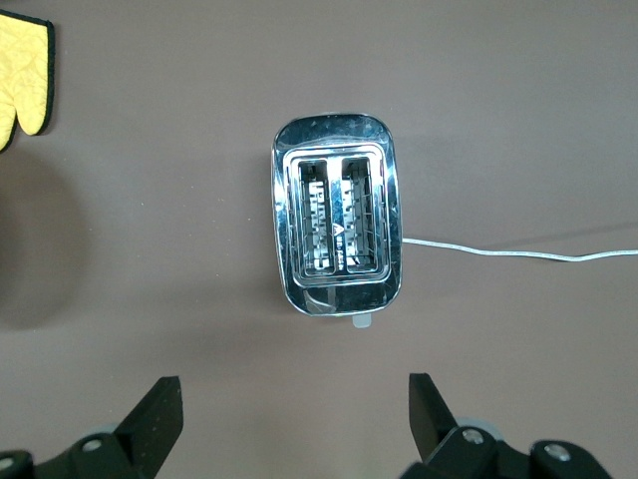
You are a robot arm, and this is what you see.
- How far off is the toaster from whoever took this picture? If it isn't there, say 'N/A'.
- It's 47.5 cm away.
